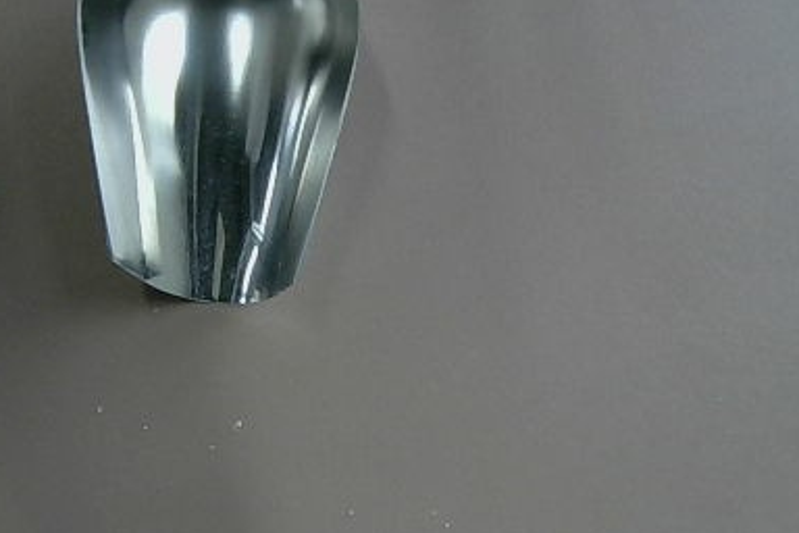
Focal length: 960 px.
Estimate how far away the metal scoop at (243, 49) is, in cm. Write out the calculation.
True size ≈ 9.5 cm
Endpoints: (82, 49), (354, 49)
Size in the image = 354 - 82 = 272 px
Depth = focal length * true size / size in the image = 960 * 9.5 / 272 = 33.5 cm
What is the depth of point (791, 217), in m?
0.367
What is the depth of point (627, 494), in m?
0.366
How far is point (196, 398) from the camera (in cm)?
36.8
